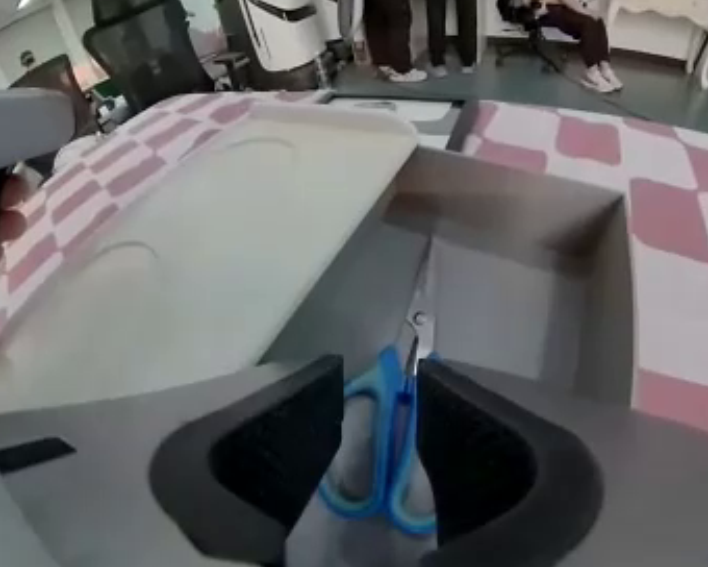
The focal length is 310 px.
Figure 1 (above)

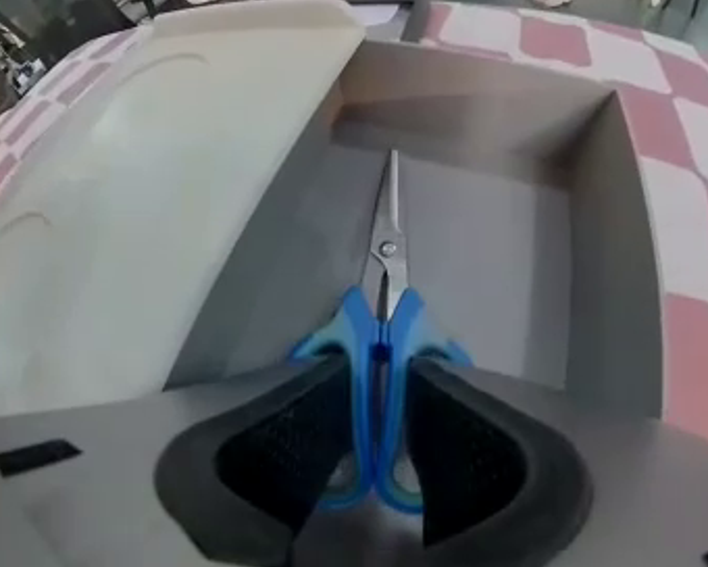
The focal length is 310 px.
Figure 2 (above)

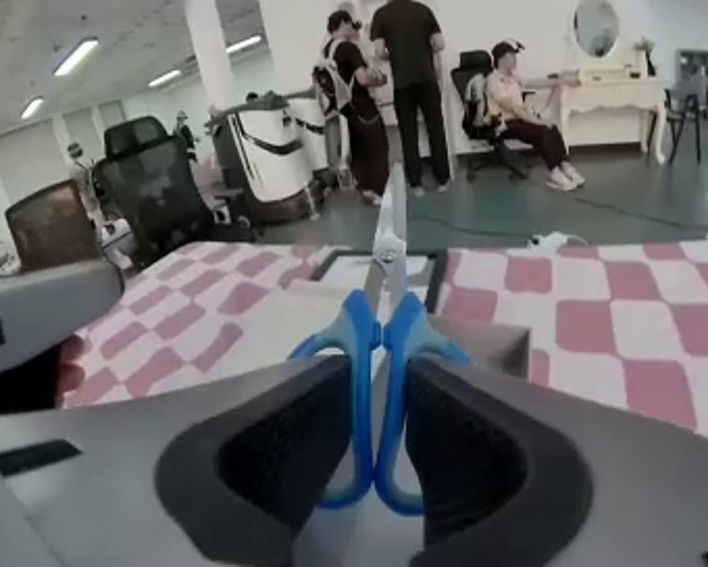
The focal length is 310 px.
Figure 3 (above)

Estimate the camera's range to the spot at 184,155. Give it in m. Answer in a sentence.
Seen from the camera, the spot at 184,155 lies at a depth of 1.59 metres.
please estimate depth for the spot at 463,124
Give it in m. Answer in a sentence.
As far as I can tell, the spot at 463,124 is 2.51 metres from the camera.
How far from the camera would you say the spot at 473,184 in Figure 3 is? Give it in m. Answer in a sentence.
The photo places the spot at 473,184 in Figure 3 at a depth of 2.48 metres.
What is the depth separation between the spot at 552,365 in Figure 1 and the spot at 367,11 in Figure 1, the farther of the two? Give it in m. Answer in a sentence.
From the camera, the spot at 367,11 in Figure 1 is more distant than the spot at 552,365 in Figure 1 by 1.61 metres.
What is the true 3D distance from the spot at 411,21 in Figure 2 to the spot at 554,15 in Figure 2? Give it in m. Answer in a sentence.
The vector from the spot at 411,21 in Figure 2 to the spot at 554,15 in Figure 2 has a length of 0.16 metres.
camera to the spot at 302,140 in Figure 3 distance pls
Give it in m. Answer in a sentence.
The spot at 302,140 in Figure 3 lies at roughly 2.78 metres from the camera.
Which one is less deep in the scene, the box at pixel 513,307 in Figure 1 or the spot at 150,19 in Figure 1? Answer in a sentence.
Measured from the camera, the closer of the box at pixel 513,307 in Figure 1 and the spot at 150,19 in Figure 1 is the box at pixel 513,307 in Figure 1.
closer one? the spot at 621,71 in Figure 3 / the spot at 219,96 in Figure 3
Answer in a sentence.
Between the spot at 219,96 in Figure 3 and the spot at 621,71 in Figure 3, the nearer to the camera turns out to be the spot at 621,71 in Figure 3.
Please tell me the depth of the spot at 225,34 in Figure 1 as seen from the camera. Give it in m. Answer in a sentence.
Along the camera's viewing axis, the spot at 225,34 in Figure 1 is 1.89 metres out.
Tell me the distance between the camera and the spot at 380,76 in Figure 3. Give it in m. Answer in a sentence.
The range from the camera to the spot at 380,76 in Figure 3 is 2.17 metres.
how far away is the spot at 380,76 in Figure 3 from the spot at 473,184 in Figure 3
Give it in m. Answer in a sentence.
In the real scene, the spot at 473,184 in Figure 3 and the spot at 380,76 in Figure 3 are separated by 1.22 metres, point to point.
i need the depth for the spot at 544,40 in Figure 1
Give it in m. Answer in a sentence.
The depth of the spot at 544,40 in Figure 1 is 1.91 metres.
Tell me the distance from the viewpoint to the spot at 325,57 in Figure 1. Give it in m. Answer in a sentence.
Along the camera's viewing axis, the spot at 325,57 in Figure 1 is 2.18 metres out.
